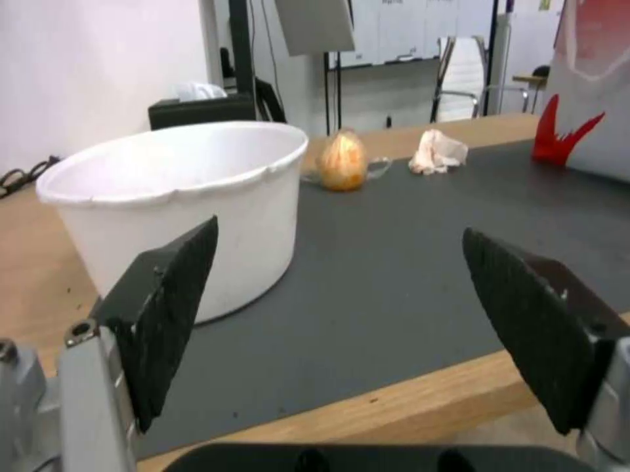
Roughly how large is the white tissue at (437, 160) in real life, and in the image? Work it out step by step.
True size: about 6.8 cm
Edge pixels: (431, 173), (449, 138)
Size in pixels = sqrt((449 - 431)^2 + (173 - 138)^2) = 39 px
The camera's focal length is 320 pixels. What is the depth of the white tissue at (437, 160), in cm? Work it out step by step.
Depth = focal length * true size / size in pixels = 320 * 6.8 / 39 = 55.8 cm
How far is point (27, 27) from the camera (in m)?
0.625
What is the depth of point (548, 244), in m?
0.327
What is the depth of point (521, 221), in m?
0.369
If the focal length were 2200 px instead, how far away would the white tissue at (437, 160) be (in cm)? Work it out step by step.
Depth = focal length * true size / size in pixels = 2200 * 6.8 / 39 = 383.6 cm
